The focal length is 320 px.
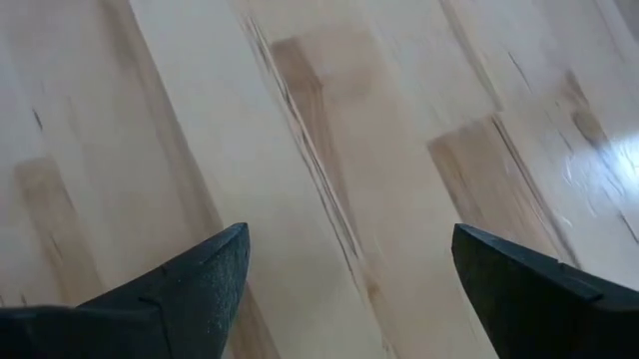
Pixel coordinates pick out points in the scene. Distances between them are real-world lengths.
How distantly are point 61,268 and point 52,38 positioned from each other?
8.4 centimetres

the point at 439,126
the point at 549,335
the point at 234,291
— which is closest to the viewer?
the point at 549,335

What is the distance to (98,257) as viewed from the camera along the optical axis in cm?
11.1

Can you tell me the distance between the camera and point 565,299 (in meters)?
0.063

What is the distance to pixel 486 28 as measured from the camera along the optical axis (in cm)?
15.1

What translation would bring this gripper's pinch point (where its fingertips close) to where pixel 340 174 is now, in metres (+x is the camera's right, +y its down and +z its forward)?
(-0.004, -0.021, 0.019)

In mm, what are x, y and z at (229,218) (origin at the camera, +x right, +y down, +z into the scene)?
(-35, 14, 119)

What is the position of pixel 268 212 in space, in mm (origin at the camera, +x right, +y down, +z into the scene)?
(-21, 12, 122)

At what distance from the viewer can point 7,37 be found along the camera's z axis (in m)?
0.116

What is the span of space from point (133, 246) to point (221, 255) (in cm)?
5.0

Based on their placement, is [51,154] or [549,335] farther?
[51,154]

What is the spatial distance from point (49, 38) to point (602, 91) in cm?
24.0

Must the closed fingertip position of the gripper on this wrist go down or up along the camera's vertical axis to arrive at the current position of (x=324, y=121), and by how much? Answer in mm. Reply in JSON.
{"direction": "up", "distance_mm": 42}

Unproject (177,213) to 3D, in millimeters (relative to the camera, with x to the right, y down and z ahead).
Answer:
(-53, 12, 117)

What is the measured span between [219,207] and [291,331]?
52mm

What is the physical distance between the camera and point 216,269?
0.263 feet

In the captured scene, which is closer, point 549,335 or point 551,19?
point 549,335

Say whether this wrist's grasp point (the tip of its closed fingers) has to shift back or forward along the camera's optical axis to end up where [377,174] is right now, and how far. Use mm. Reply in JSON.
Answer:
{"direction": "forward", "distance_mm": 22}

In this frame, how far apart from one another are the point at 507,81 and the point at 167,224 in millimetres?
157

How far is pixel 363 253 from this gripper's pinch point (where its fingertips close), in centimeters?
1.9

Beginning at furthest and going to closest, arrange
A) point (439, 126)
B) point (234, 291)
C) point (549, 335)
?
point (439, 126) > point (234, 291) > point (549, 335)

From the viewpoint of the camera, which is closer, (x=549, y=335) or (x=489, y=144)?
(x=549, y=335)

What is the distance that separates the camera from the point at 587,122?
0.152m

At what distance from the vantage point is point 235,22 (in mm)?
131

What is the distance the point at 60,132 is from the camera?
4.51 inches

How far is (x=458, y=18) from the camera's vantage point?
0.488 feet

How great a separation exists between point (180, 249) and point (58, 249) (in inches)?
1.55
